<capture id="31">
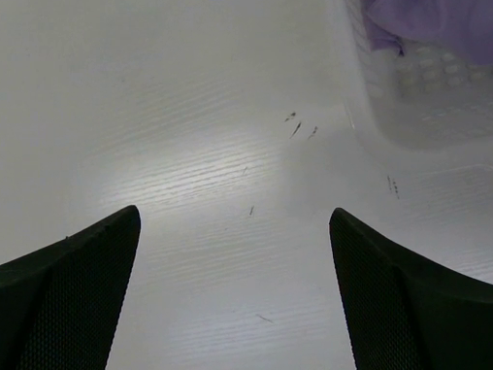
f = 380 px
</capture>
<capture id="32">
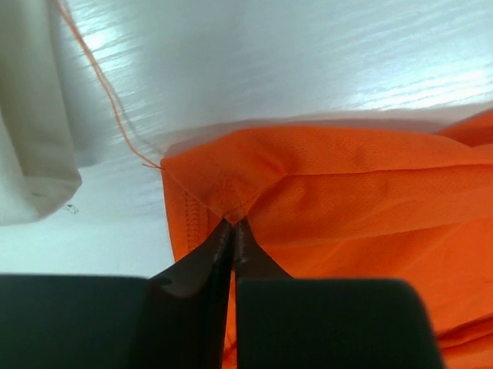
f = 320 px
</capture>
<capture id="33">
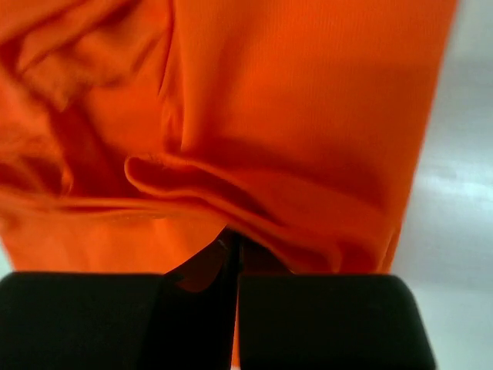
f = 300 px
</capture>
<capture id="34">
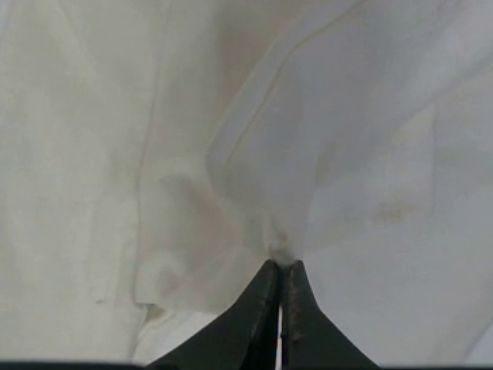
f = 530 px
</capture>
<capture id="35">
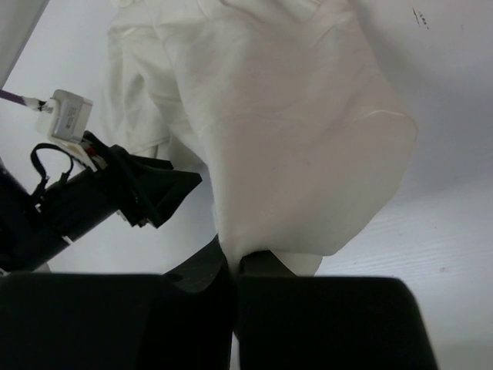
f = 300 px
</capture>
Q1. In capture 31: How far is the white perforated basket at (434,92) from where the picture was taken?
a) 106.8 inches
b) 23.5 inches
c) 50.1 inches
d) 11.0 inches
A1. d)

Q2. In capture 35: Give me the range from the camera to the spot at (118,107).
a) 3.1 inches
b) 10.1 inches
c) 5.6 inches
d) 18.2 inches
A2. d)

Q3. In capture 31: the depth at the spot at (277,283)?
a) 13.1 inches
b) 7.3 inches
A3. a)

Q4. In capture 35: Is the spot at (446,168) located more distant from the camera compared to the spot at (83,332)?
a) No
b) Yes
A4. b)

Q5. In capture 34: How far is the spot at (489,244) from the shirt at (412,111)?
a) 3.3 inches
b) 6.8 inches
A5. a)

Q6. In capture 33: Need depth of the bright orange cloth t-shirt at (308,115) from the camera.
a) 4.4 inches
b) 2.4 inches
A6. a)

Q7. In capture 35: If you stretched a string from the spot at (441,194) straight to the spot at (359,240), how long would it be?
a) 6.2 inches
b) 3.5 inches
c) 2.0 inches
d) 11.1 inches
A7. b)

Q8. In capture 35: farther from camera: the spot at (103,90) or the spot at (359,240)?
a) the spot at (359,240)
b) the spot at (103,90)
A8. b)

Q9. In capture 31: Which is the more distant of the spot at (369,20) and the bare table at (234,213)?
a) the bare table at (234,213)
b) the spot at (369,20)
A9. a)

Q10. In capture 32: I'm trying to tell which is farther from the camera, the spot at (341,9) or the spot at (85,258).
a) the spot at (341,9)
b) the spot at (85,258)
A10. b)

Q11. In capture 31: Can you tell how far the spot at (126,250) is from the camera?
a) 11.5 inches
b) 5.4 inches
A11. b)

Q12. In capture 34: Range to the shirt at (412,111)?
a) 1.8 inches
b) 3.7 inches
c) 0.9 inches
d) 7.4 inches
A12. d)

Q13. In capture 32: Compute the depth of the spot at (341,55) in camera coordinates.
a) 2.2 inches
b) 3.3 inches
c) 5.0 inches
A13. c)

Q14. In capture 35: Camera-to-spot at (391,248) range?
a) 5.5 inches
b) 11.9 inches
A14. b)

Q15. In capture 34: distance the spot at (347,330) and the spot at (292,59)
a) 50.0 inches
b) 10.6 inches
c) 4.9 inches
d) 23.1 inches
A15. c)

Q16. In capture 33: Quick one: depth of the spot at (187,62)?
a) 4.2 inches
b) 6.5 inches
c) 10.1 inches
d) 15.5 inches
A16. a)

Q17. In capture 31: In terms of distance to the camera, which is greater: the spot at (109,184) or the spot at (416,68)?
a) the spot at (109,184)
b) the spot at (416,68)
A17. a)

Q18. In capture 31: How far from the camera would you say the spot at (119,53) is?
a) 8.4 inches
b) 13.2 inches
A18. b)

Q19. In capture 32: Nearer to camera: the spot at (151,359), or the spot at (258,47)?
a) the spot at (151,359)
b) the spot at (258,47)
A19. a)

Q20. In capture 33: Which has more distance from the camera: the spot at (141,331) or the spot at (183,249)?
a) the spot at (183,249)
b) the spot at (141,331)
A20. a)

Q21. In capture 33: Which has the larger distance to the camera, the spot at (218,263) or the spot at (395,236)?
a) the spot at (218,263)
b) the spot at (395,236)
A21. b)

